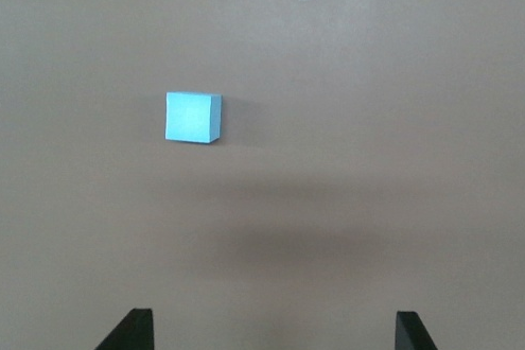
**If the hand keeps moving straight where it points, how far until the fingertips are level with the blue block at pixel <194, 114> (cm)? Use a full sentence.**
Projected onto the approach axis, the distance from the fingertips to the blue block at pixel <194, 114> comes to 37.3cm.

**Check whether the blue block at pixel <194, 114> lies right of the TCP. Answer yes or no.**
no

